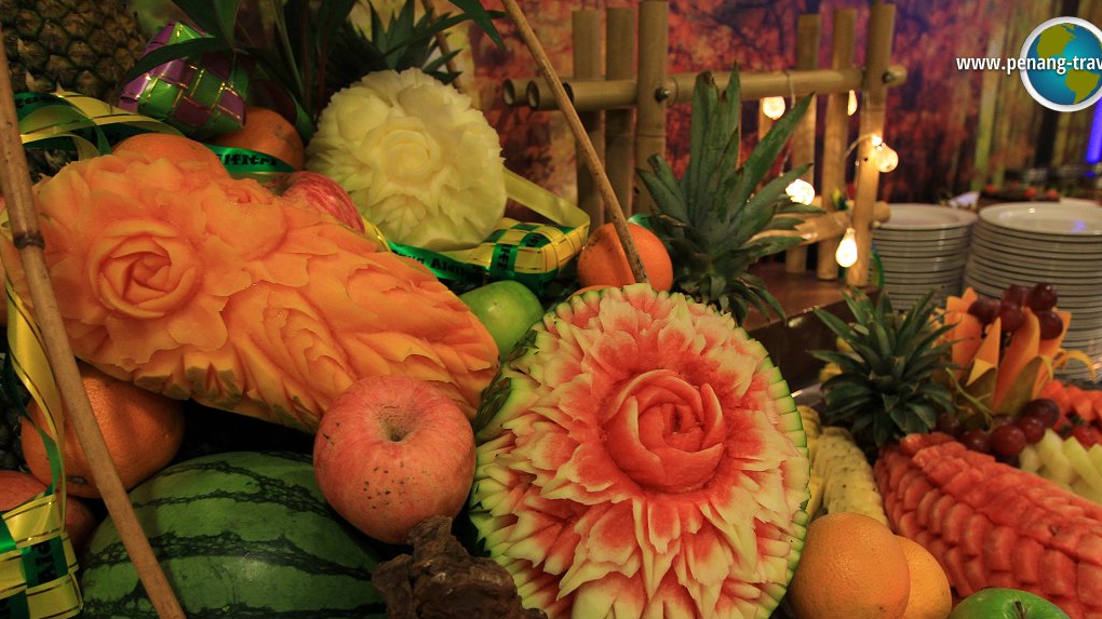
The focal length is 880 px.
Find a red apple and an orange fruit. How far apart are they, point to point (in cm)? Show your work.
Red apple: pixel (393, 455), depth: about 42.4 cm
Orange fruit: pixel (121, 429), depth: about 48.5 cm
Offset in the image plane: about 16.6 cm
Depth offset = 48.5 - 42.4 = 6.1 cm
Total distance = sqrt(offset in the image plane^2 + depth offset^2) = sqrt(16.6^2 + 6.1^2) = 17.7 cm
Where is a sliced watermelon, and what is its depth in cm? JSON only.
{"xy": [642, 483], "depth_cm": 47.3}
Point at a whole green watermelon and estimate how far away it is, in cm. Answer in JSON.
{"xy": [237, 609], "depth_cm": 45.1}
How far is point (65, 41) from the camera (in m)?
0.58
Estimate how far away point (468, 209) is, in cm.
70.3
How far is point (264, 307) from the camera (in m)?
0.48
